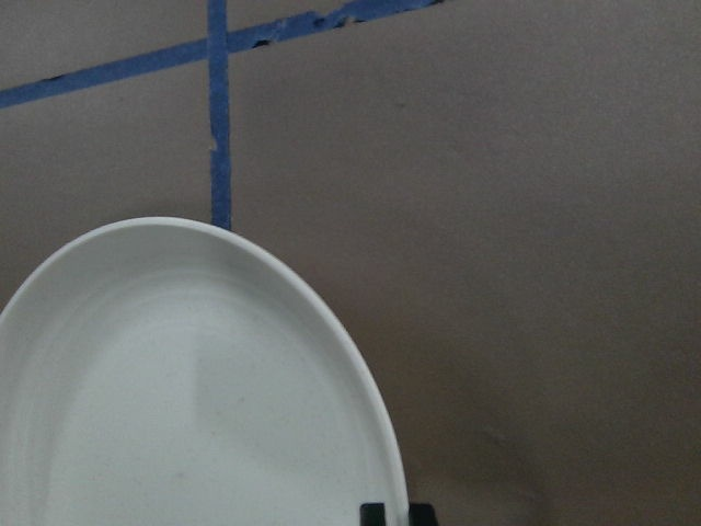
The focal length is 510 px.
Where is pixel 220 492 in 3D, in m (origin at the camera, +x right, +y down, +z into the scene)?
(-0.051, 0.090, 0.196)

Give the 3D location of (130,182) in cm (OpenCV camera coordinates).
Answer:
(-10.1, -3.6, 23.1)

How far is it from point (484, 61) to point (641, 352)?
11.3cm

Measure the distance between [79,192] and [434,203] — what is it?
0.554 ft

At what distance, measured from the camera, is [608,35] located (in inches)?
6.74

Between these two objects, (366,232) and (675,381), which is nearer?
(675,381)

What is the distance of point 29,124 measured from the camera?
0.255m

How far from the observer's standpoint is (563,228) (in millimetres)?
171

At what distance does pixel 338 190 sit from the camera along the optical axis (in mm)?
198

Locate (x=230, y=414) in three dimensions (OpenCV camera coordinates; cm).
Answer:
(-4.7, 6.0, 19.8)

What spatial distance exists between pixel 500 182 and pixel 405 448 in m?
0.101

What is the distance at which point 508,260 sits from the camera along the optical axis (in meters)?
0.176

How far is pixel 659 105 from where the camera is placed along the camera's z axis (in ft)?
0.540

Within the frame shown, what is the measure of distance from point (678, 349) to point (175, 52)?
230 millimetres

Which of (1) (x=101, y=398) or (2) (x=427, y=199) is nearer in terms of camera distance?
(2) (x=427, y=199)

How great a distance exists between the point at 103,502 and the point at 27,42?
22.9 cm

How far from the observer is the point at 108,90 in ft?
0.785

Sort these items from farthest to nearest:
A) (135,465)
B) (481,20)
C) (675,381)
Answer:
(135,465), (481,20), (675,381)

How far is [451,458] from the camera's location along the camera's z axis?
17.6 centimetres

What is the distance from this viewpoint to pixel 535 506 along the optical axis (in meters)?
0.166

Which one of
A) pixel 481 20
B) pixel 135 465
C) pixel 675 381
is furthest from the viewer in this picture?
pixel 135 465

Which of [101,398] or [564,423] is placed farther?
[101,398]

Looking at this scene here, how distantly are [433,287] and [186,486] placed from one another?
0.126 metres
